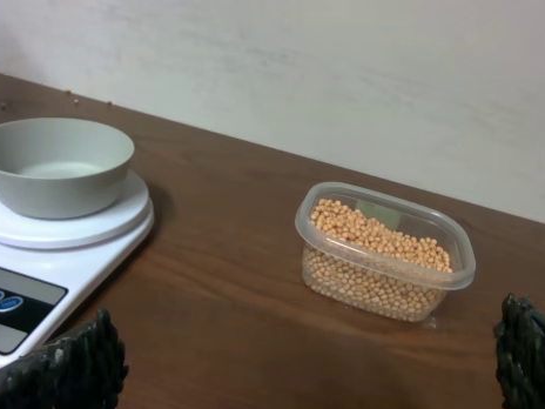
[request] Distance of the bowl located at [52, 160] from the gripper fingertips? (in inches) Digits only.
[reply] 14.6
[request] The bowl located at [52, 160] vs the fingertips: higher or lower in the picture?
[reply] higher
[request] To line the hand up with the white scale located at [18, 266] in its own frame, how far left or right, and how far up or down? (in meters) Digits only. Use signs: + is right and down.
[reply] -0.211, 0.084
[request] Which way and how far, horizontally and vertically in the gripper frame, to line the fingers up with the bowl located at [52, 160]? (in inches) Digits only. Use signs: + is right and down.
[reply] -9.5, 1.5
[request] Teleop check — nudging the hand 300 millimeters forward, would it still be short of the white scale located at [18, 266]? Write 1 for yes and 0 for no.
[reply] 0
